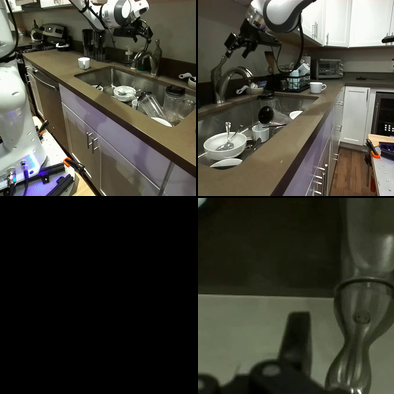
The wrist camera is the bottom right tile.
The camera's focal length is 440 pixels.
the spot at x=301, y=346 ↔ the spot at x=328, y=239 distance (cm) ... 32.6
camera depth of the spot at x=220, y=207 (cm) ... 47.1
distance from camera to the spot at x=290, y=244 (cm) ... 45.3
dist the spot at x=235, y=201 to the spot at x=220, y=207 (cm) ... 1.7
